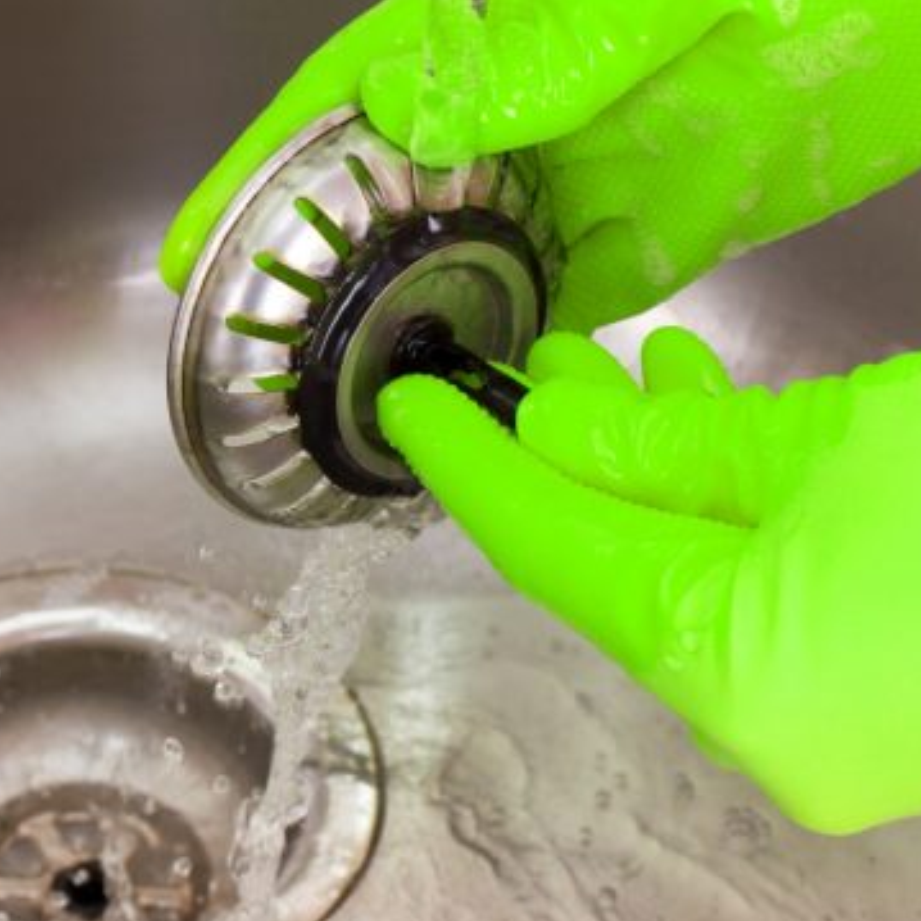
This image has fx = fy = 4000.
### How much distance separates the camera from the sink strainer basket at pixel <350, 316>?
66.4 centimeters

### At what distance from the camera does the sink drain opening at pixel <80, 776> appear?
80.3 centimeters

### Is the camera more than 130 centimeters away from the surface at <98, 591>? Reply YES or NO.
NO

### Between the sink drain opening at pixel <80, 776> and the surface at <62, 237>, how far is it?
12.0 centimeters

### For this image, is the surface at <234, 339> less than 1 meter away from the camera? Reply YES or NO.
YES

